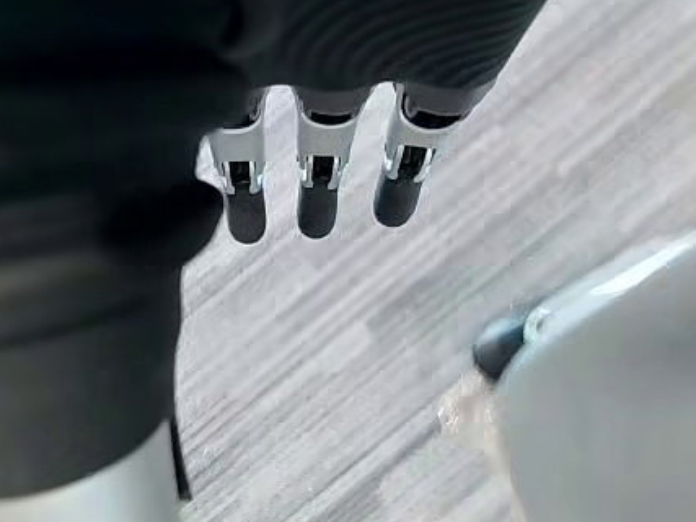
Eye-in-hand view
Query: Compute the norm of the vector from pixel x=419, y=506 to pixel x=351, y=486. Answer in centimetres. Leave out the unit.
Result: 7.2
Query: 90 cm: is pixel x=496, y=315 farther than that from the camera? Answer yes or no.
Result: no
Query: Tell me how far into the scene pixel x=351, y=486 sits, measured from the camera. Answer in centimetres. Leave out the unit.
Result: 53.6
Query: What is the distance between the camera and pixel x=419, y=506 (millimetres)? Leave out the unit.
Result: 525
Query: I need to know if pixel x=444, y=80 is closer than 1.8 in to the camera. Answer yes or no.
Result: no
